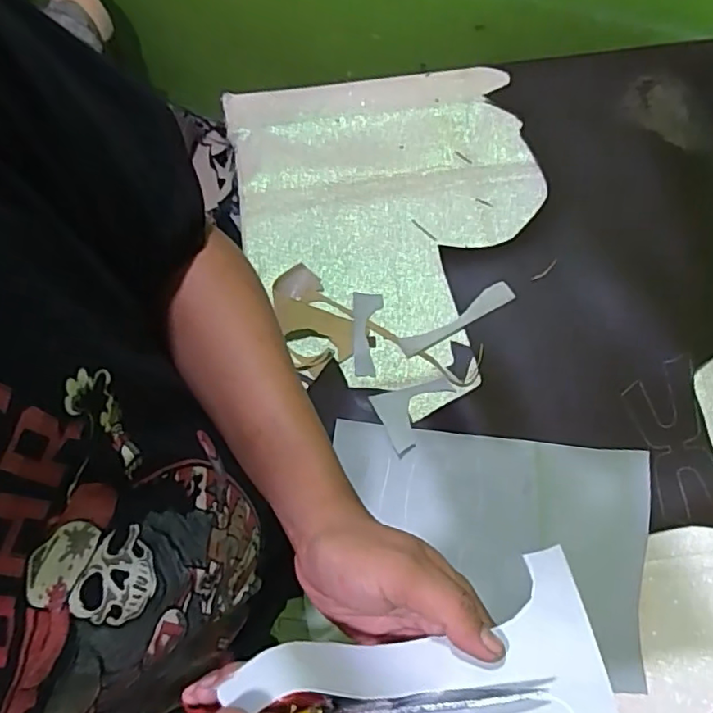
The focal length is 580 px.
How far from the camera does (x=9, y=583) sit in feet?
0.835

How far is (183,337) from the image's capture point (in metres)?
0.398

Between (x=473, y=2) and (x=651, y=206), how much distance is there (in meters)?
0.535

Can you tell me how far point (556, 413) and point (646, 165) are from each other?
13.61 inches

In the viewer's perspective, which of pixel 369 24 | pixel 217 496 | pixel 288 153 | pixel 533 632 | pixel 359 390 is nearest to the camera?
pixel 533 632

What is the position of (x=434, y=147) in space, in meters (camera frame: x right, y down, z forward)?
(0.108, -0.281, 0.799)

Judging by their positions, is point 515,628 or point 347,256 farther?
point 347,256

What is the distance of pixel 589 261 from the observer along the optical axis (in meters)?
0.725

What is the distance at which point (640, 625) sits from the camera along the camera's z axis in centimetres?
64.1

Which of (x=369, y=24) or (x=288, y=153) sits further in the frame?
(x=369, y=24)

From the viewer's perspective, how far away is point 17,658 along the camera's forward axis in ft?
0.828

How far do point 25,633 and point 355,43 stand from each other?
1204 mm

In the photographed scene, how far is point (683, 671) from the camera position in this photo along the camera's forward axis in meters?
0.614

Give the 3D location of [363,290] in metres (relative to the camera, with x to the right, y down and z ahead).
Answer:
(0.011, -0.084, 0.766)

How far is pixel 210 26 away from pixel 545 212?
0.915 m

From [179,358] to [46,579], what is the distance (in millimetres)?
166

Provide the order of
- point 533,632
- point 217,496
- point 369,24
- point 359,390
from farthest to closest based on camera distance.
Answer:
point 369,24, point 359,390, point 217,496, point 533,632

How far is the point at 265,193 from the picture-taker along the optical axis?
2.668ft

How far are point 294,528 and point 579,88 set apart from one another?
717 millimetres

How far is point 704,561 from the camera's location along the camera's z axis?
636 mm

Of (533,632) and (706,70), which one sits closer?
(533,632)

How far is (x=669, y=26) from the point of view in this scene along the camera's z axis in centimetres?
91.2

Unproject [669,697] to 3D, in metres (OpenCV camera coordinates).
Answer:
(0.353, 0.384, 0.611)
